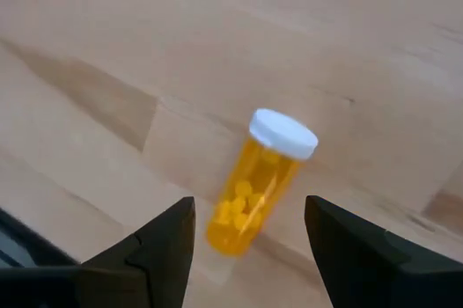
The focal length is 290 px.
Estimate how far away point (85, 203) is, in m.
0.175
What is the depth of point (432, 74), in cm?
9.7
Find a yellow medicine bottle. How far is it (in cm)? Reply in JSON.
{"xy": [281, 143], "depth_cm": 11.0}
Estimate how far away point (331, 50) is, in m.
0.106
